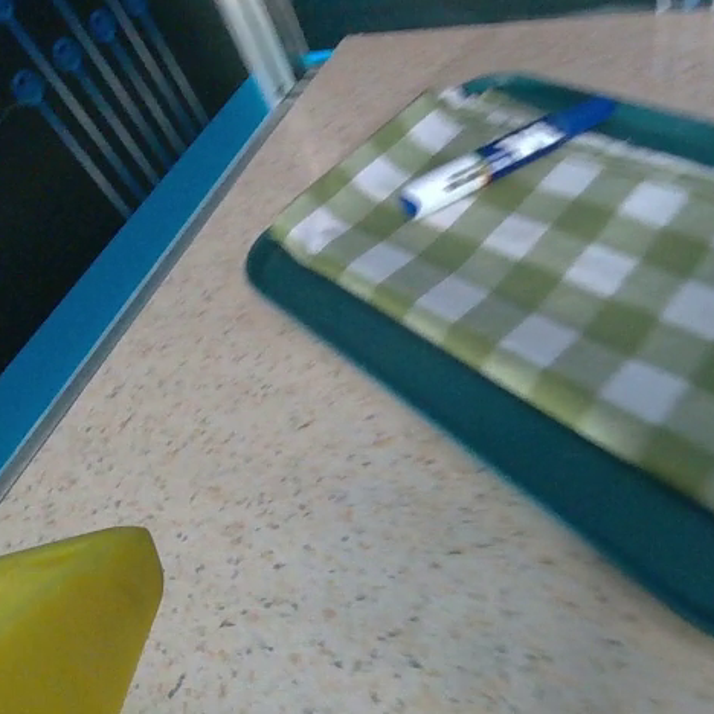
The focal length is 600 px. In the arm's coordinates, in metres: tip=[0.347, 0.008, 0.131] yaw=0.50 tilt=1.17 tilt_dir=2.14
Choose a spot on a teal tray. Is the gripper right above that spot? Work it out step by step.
Teal tray: pixel (566, 478)
Going straight down, the gripper lands at: (515, 698)
Gap right in the image ≈ 0.023 m
Gap up in the image ≈ 0.066 m
Image right, in the arm's axes = (cos(yaw), sin(yaw)) = (cos(0.50), sin(0.50)) = (0.878, 0.479)
Image up, in the arm's axes = (-sin(yaw), cos(yaw)) = (-0.479, 0.878)
Move = gap right × image right + gap up × image up = 0.023 × (0.878, 0.479) + 0.066 × (-0.479, 0.878) = (-0.011, 0.069) m
Goal = tip + move = (0.347, 0.008) + (-0.011, 0.069) = (0.336, 0.077) m
Length of the move = √((-0.011)² + 0.069²) = 0.070 m
Lined up (within 0.02 m)? 0.070 ≥ 0.02, so no
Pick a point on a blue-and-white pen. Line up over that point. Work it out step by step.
Blue-and-white pen: pixel (505, 154)
Going straight down, the gripper lands at: (515, 698)
Gap right in the image ≈ 0.013 m
Gap up in the image ≈ 0.251 m
Image right, in the arm's axes = (cos(yaw), sin(yaw)) = (cos(0.50), sin(0.50)) = (0.878, 0.479)
Image up, in the arm's axes = (-sin(yaw), cos(yaw)) = (-0.479, 0.878)
Move = gap right × image right + gap up × image up = 0.013 × (0.878, 0.479) + 0.251 × (-0.479, 0.878) = (-0.109, 0.227) m
Goal = tip + move = (0.347, 0.008) + (-0.109, 0.227) = (0.238, 0.235) m
Length of the move = √((-0.109)² + 0.227²) = 0.252 m
Lined up before the move (within 0.02 m)? 0.252 ≥ 0.02, so no
